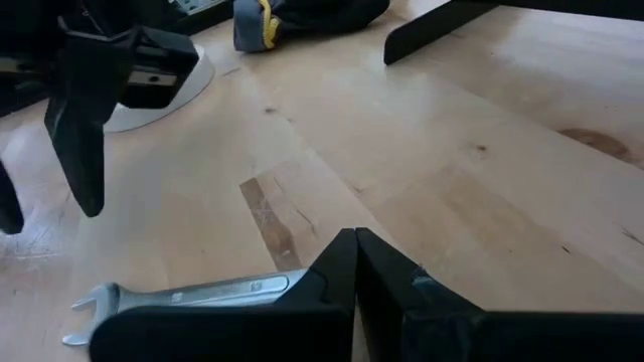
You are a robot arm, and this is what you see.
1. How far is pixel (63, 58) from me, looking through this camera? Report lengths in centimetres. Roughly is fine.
About 14cm from the camera.
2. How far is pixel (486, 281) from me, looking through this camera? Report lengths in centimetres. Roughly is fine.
About 10cm from the camera.
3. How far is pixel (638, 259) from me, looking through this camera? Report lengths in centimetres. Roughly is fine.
About 10cm from the camera.
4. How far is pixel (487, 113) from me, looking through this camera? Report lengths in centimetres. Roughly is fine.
About 16cm from the camera.
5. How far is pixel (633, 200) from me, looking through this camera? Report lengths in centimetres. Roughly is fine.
About 11cm from the camera.
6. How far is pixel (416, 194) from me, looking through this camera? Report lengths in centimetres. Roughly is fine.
About 14cm from the camera.
